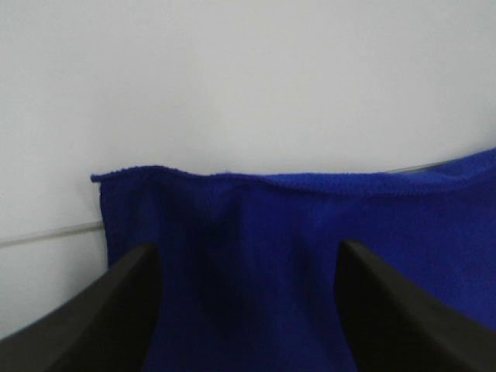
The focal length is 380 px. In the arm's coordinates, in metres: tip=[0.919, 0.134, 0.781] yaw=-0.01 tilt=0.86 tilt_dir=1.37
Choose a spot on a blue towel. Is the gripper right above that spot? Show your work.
Blue towel: pixel (249, 242)
Spot straight below the gripper: (218, 294)
Offset right in the picture ≈ 0.012 m
Offset up in the picture ≈ 0.022 m
Picture right, in the arm's axes = (cos(yaw), sin(yaw)) = (cos(-0.01), sin(-0.01)) = (1.000, -0.010)
Picture up, in the arm's axes = (-sin(yaw), cos(yaw)) = (0.010, 1.000)
Move = offset right * picture right + offset up * picture up = 0.012 * (1.000, -0.010) + 0.022 * (0.010, 1.000) = (0.012, 0.022) m
Target = tip + move = (0.919, 0.134) + (0.012, 0.022) = (0.931, 0.156) m
Distance to move = sqrt(0.012^2 + 0.022^2) = 0.025 m
Lined up (within 0.02 m)? 0.025 >= 0.02, so no
